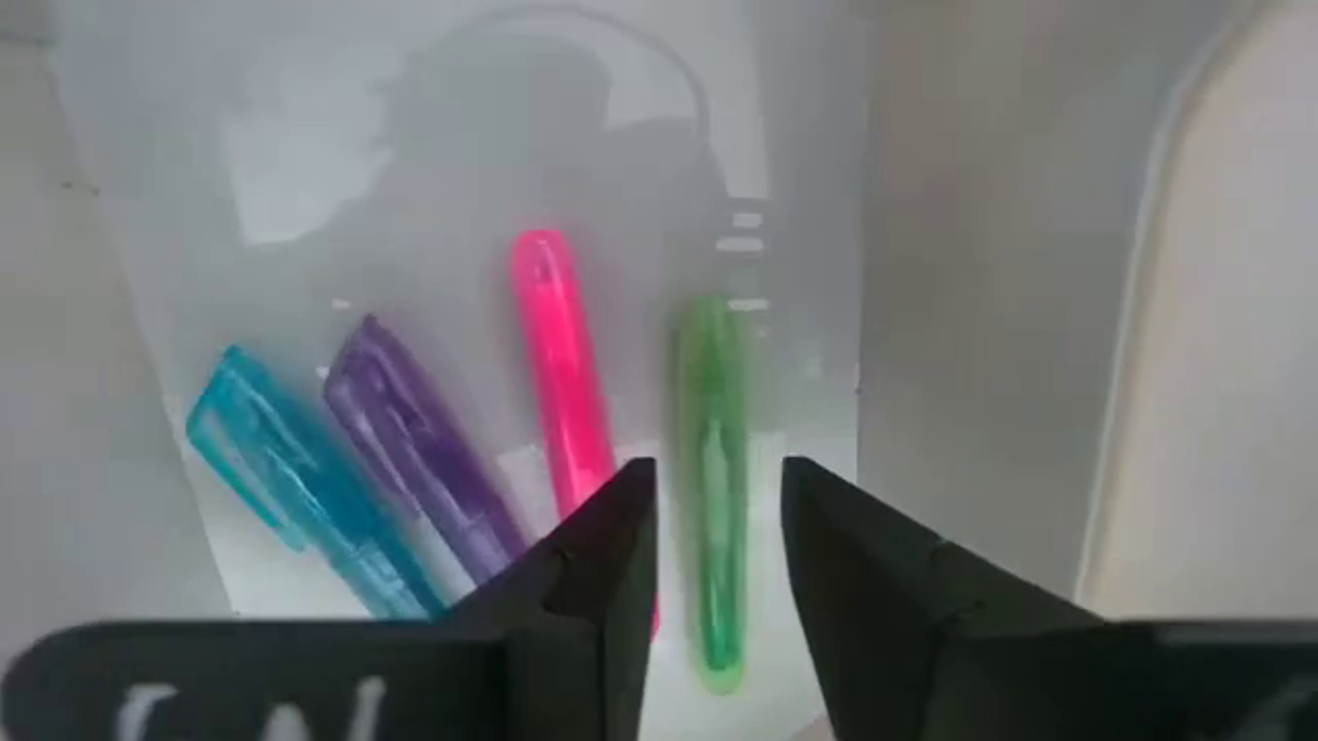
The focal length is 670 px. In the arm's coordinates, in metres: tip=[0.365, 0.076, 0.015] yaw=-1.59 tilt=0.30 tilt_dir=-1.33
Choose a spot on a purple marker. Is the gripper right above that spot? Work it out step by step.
Purple marker: at (392, 412)
Where the gripper would land: (688, 450)
Offset right in the image ≈ -0.052 m
Offset up in the image ≈ 0.012 m
Image right, in the arm's axes = (cos(yaw), sin(yaw)) = (cos(-1.59), sin(-1.59)) = (-0.019, -1.000)
Image up, in the arm's axes = (-sin(yaw), cos(yaw)) = (1.000, -0.019)
Move = offset right × image right + offset up × image up = -0.052 × (-0.019, -1.000) + 0.012 × (1.000, -0.019) = (0.013, 0.052) m
Target = tip + move = (0.365, 0.076) + (0.013, 0.052) = (0.378, 0.128) m
Distance to move = √(0.013² + 0.052²) = 0.054 m
Lined up (within 0.02 m)? 0.054 ≥ 0.02, so no
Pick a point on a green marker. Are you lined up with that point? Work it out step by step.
Green marker: at (711, 340)
Where the gripper would land: (688, 450)
Offset right in the image ≈ 0.004 m
Offset up in the image ≈ 0.021 m
Image right, in the arm's axes = (cos(yaw), sin(yaw)) = (cos(-1.59), sin(-1.59)) = (-0.019, -1.000)
Image up, in the arm's axes = (-sin(yaw), cos(yaw)) = (1.000, -0.019)
Move = offset right × image right + offset up × image up = 0.004 × (-0.019, -1.000) + 0.021 × (1.000, -0.019) = (0.021, -0.004) m
Target = tip + move = (0.365, 0.076) + (0.021, -0.004) = (0.386, 0.072) m
Distance to move = √(0.021² + (-0.004)²) = 0.021 m
Lined up (within 0.02 m)? 0.021 ≥ 0.02, so no
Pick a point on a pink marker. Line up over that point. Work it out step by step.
Pink marker: at (579, 445)
Where the gripper would land: (688, 450)
Offset right in the image ≈ -0.021 m
Offset up in the image ≈ 0.003 m
Image right, in the arm's axes = (cos(yaw), sin(yaw)) = (cos(-1.59), sin(-1.59)) = (-0.019, -1.000)
Image up, in the arm's axes = (-sin(yaw), cos(yaw)) = (1.000, -0.019)
Move = offset right × image right + offset up × image up = -0.021 × (-0.019, -1.000) + 0.003 × (1.000, -0.019) = (0.003, 0.021) m
Target = tip + move = (0.365, 0.076) + (0.003, 0.021) = (0.368, 0.097) m
Distance to move = √(0.003² + 0.021²) = 0.021 m
Lined up before the move (within 0.02 m)? 0.021 ≥ 0.02, so no
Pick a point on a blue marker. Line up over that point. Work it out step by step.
Blue marker: at (258, 439)
Where the gripper would land: (688, 450)
Offset right in the image ≈ -0.073 m
Offset up in the image ≈ 0.010 m
Image right, in the arm's axes = (cos(yaw), sin(yaw)) = (cos(-1.59), sin(-1.59)) = (-0.019, -1.000)
Image up, in the arm's axes = (-sin(yaw), cos(yaw)) = (1.000, -0.019)
Move = offset right × image right + offset up × image up = -0.073 × (-0.019, -1.000) + 0.010 × (1.000, -0.019) = (0.011, 0.073) m
Target = tip + move = (0.365, 0.076) + (0.011, 0.073) = (0.376, 0.149) m
Distance to move = √(0.011² + 0.073²) = 0.074 m
Lined up before the move (within 0.02 m)? 0.074 ≥ 0.02, so no
